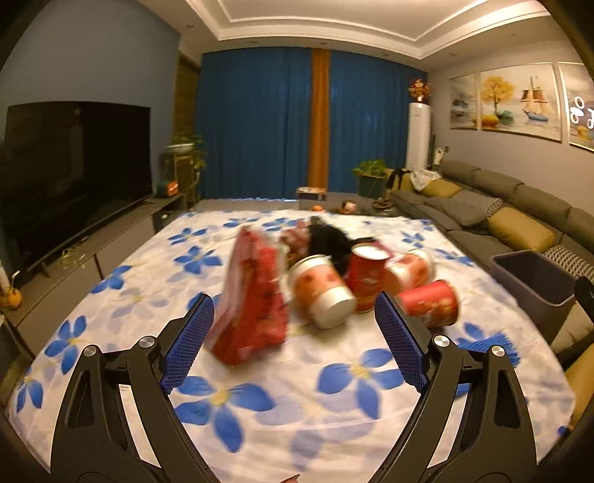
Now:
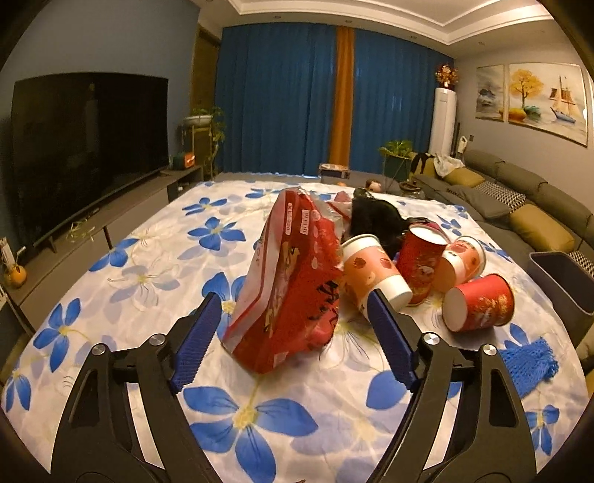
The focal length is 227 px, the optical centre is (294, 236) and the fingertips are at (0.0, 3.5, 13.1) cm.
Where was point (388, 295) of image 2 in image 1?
[330, 303]
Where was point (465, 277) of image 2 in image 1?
[413, 285]
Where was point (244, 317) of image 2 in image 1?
[220, 322]
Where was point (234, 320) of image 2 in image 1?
[213, 325]
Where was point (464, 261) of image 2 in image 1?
[411, 271]
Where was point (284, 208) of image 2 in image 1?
[241, 240]
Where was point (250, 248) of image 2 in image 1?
[225, 272]
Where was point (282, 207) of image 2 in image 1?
[240, 240]
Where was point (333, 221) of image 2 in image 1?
[274, 249]
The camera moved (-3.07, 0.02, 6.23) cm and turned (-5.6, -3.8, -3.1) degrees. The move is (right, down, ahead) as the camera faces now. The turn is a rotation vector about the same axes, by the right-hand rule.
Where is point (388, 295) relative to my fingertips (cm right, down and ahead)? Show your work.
In image 1: (330, 303)
Lens distortion: too large to triangulate
Estimated depth ≈ 18.7 cm
Right of the camera ≈ 8.5 cm
Down from the camera ≈ 5.3 cm
From the fingertips = (right, down, depth) - fingertips = (8.5, 5.3, 18.7) - (0.0, 3.5, 13.1) = (8.5, 1.8, 5.6) cm
Would closing now pinch that exact spot? no
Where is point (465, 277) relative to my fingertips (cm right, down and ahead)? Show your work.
In image 1: (413, 285)
Lens distortion: too large to triangulate
Estimated depth ≈ 23.0 cm
Right of the camera ≈ 22.4 cm
Down from the camera ≈ 5.4 cm
From the fingertips = (right, down, depth) - fingertips = (22.4, 5.4, 23.0) - (0.0, 3.5, 13.1) = (22.4, 1.9, 9.9) cm
Would closing now pinch that exact spot? no
